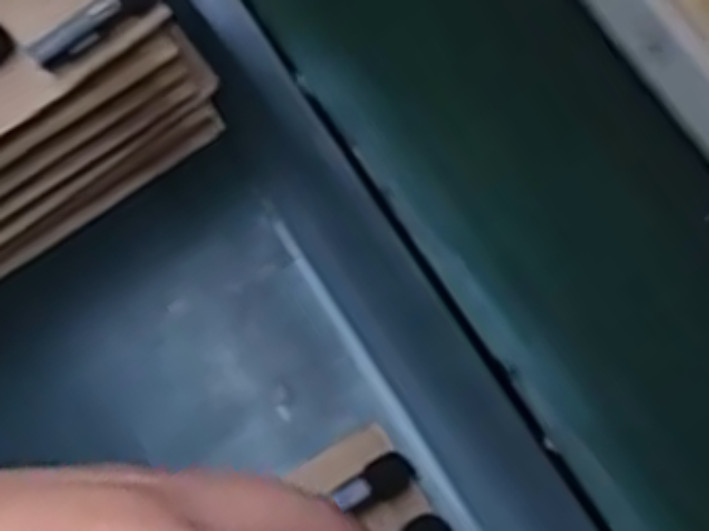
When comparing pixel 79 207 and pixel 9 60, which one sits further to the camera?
pixel 79 207

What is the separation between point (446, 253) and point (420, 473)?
117 millimetres

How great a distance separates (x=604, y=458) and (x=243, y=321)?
198 millimetres

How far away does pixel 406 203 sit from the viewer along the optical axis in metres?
0.65

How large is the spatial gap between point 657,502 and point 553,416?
0.07 metres

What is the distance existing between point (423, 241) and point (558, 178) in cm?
8.8

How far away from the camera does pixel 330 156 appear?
680 millimetres

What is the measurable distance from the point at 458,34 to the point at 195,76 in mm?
134

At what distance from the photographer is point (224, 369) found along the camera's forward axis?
0.63 meters

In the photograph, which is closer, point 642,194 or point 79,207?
point 642,194

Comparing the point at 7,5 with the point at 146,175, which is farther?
the point at 146,175

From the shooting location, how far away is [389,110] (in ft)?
2.09

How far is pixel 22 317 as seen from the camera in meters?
0.68

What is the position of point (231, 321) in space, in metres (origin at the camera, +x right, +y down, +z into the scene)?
(-0.063, 0.029, 0.634)

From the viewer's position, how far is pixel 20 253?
0.66 m

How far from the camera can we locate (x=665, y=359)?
1.939ft

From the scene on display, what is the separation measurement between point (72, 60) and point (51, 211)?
110 millimetres

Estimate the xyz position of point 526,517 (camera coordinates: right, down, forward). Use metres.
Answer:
(0.088, 0.129, 0.613)

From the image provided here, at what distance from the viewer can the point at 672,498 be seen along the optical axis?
585mm

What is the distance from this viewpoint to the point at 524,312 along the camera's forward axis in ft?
2.04

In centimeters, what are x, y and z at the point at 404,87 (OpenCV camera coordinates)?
(2.6, -9.3, 62.5)
